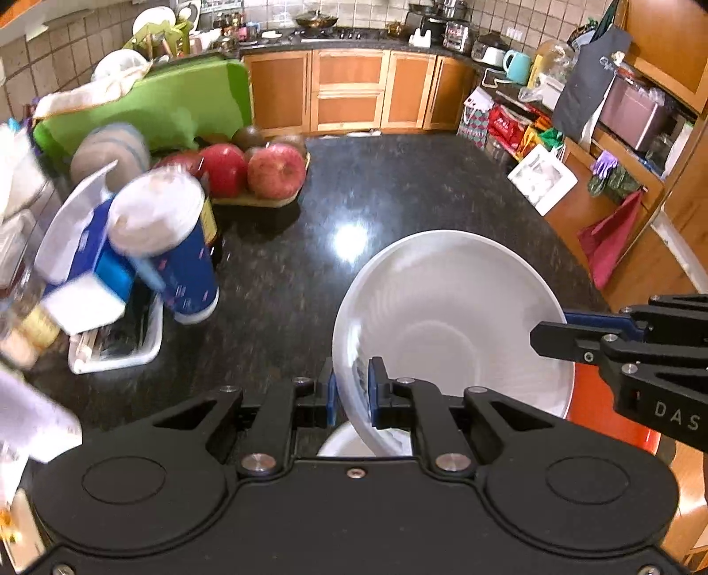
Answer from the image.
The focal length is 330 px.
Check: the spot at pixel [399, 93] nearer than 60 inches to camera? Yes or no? no
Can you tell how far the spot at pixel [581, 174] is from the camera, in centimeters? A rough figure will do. 133 centimeters
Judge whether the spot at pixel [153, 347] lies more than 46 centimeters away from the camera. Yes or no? no
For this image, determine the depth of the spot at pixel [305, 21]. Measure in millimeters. 1876 millimeters
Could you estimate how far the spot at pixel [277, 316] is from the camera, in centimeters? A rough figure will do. 34 centimeters
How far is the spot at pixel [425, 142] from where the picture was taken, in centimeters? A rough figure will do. 62 centimeters
